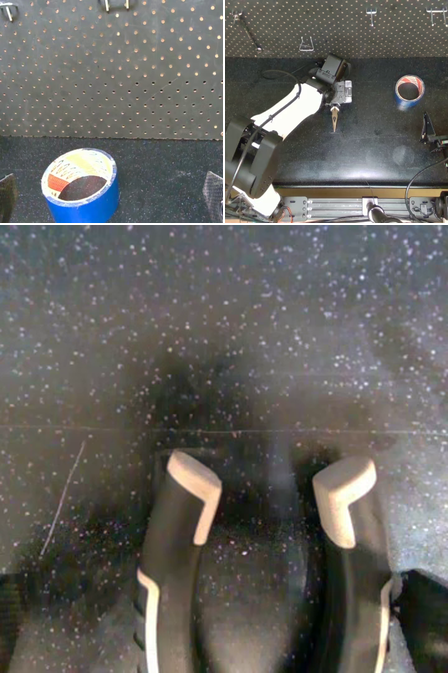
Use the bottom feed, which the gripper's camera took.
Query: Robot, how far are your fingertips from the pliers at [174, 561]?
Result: 2.1 cm
